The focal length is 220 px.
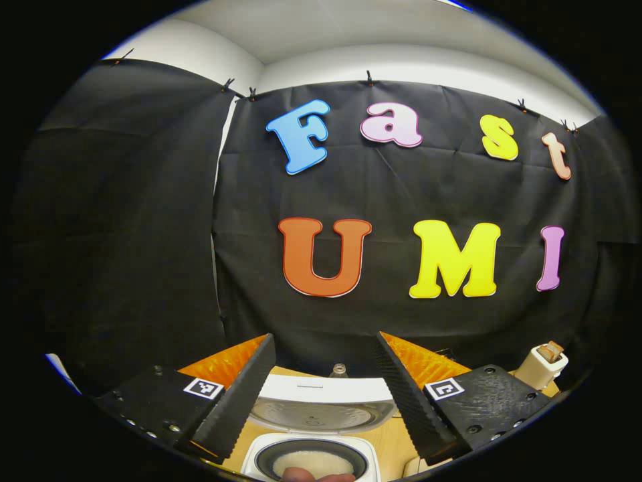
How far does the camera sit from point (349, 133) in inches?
26.61

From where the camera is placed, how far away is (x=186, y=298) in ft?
2.01

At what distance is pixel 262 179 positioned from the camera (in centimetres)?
73.2

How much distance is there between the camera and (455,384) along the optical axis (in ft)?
0.19

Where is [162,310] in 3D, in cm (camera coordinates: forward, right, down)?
(51.6, -52.2, 25.2)

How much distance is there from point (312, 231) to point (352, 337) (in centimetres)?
42.0

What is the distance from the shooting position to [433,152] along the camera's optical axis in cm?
59.4

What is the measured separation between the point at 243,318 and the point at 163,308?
30.9 centimetres

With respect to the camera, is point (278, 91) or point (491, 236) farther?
point (278, 91)

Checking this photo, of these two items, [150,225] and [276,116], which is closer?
[150,225]

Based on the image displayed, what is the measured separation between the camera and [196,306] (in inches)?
25.35

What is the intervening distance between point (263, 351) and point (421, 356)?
0.328ft

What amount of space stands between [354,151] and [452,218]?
1.371 ft

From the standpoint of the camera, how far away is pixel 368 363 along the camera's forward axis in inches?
23.79

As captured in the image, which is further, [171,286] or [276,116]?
[276,116]

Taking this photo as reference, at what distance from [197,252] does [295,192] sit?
0.43 meters

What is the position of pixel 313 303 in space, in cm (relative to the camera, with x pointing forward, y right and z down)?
(66.8, -2.7, 23.1)

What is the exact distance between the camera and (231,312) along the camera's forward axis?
73.0cm

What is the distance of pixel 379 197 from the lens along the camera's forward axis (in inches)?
25.65

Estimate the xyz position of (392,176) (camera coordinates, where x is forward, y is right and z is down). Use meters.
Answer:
(0.642, 0.231, -0.241)

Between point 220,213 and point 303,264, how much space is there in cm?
39.3
